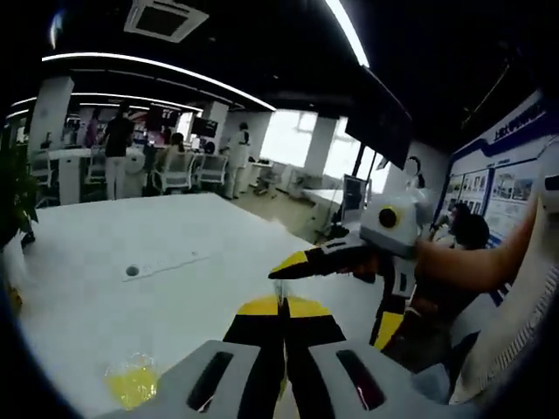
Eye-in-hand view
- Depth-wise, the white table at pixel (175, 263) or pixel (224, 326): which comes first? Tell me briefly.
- Pixel (224, 326), by the look of it.
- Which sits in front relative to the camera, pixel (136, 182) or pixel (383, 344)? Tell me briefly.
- Pixel (383, 344), it seems.
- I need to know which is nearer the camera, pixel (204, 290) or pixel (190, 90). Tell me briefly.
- Looks like pixel (204, 290).
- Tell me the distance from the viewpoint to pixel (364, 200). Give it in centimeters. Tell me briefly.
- Its depth is about 107.5 centimeters.
